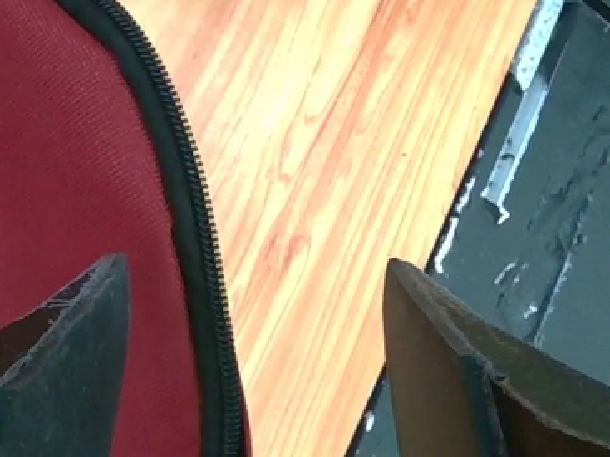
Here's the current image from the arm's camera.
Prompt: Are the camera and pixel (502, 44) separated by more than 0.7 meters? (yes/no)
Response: No.

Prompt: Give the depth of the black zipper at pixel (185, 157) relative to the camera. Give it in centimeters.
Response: 15.6 centimeters.

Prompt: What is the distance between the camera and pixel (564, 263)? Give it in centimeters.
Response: 32.9 centimeters.

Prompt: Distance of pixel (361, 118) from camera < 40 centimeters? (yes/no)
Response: Yes.

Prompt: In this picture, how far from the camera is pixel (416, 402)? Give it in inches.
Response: 4.7 inches.

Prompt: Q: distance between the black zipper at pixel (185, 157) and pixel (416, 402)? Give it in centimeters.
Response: 7.3 centimeters.

